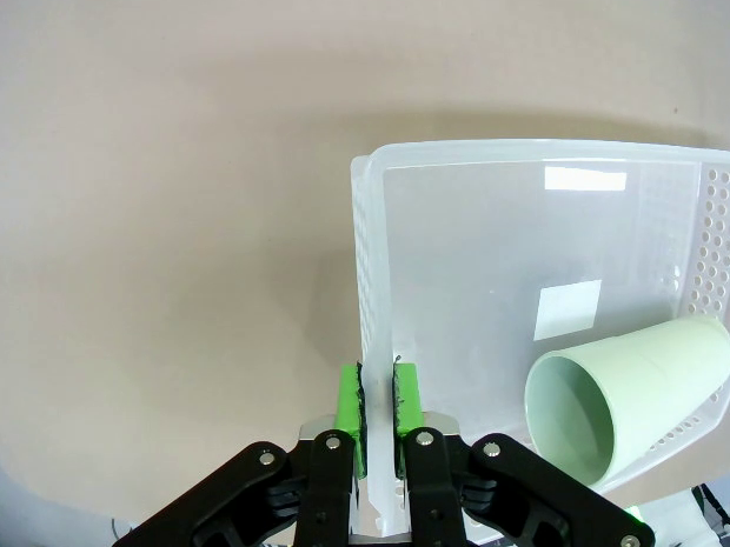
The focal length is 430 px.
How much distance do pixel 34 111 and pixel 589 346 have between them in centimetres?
38.6

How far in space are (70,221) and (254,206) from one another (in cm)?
14.1

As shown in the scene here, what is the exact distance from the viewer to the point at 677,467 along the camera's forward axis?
356mm

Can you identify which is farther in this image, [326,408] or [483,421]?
[326,408]

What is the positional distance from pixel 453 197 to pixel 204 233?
152 mm

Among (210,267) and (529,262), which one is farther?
(210,267)

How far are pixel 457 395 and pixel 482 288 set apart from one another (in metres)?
0.073

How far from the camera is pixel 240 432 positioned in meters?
0.312

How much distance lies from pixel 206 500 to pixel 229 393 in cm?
22.8

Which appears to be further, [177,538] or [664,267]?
[664,267]

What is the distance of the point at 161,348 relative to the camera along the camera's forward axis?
28.4 cm

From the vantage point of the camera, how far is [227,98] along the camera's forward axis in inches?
8.86

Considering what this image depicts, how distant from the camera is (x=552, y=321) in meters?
0.248

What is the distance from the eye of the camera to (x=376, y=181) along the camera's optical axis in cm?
13.8

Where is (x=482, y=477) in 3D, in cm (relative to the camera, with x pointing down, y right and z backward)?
(5.0, 2.9, -9.5)

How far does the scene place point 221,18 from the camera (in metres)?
0.207

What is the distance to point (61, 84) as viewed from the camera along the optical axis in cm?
21.3

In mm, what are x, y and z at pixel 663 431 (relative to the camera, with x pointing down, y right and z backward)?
(89, 170, -189)

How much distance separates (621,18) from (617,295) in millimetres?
187

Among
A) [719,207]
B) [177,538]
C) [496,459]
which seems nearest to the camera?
[177,538]

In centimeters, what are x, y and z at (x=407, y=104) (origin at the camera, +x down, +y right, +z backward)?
(-9.6, 2.4, -22.9)

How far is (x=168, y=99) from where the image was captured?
22.3 centimetres

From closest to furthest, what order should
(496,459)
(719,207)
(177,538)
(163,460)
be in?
1. (177,538)
2. (496,459)
3. (719,207)
4. (163,460)
